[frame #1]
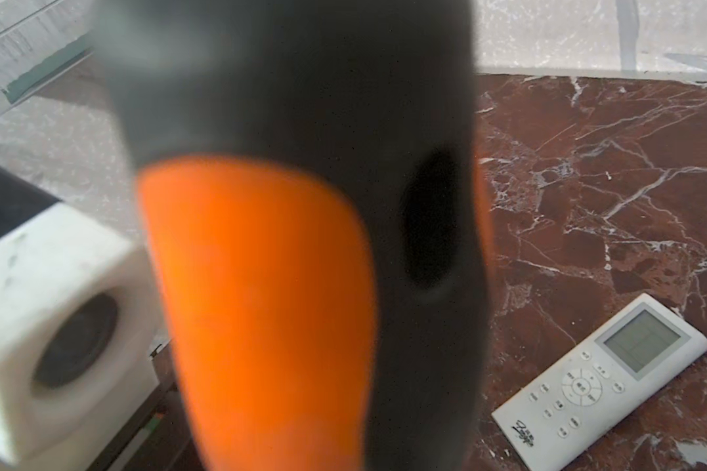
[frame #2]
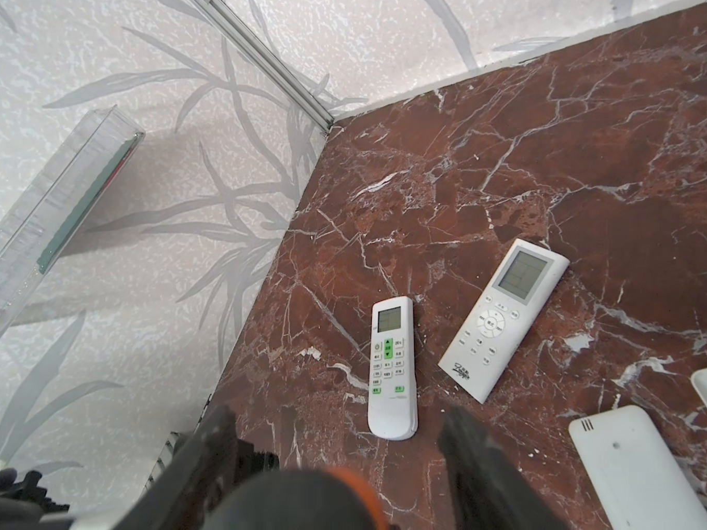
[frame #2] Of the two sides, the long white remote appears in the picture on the right.
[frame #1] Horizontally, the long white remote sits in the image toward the right.
